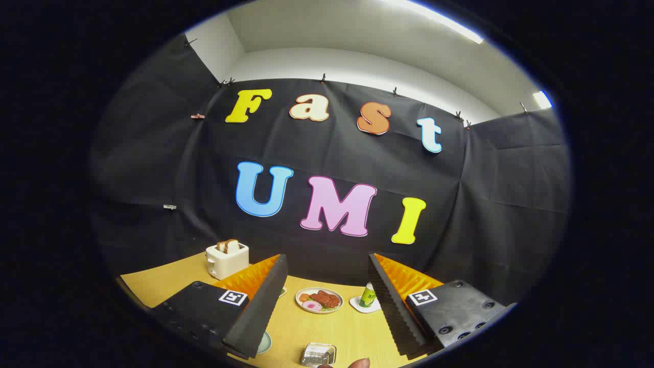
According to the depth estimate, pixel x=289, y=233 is 0.852 meters from the camera.
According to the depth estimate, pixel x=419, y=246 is 0.828 meters from the camera.
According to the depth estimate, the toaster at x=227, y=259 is 0.566 meters from the camera.
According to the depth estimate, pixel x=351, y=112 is 0.854 meters from the camera.
